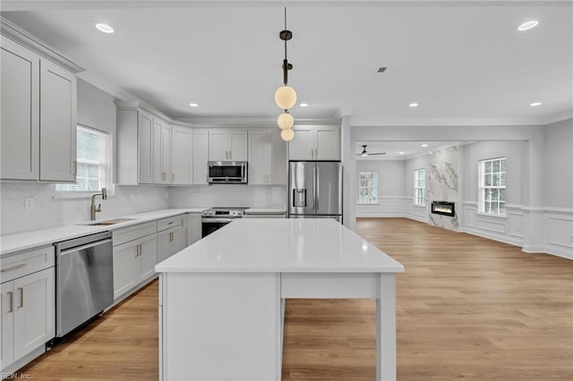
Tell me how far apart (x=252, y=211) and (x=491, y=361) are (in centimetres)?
375

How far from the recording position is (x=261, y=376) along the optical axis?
1.41 m

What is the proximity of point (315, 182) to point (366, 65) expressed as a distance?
2.15m

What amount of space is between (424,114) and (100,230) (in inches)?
214

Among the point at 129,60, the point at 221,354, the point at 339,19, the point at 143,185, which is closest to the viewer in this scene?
the point at 221,354

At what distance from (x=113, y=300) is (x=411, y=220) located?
10762 mm

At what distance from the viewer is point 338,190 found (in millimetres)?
4930

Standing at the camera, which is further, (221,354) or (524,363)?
(524,363)

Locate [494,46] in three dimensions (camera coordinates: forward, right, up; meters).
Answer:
(2.82, 2.03, 1.40)

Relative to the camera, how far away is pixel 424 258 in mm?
5215

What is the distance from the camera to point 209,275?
141 cm

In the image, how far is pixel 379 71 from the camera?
3.41 meters

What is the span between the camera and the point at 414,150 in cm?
1041

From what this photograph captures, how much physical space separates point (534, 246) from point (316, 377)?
6.03m

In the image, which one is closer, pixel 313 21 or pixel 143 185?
pixel 313 21

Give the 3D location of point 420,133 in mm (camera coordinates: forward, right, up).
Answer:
(5852, 2705, 1149)

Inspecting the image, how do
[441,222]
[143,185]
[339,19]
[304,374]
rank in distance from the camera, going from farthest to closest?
[441,222] → [143,185] → [339,19] → [304,374]

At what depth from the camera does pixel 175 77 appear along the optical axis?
359cm

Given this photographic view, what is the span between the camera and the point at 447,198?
8984mm

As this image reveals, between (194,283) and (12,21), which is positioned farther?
(12,21)

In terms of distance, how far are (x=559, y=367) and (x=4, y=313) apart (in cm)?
378

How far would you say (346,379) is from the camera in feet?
6.23

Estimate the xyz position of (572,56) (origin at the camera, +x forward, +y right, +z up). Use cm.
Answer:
(305, 301, 141)
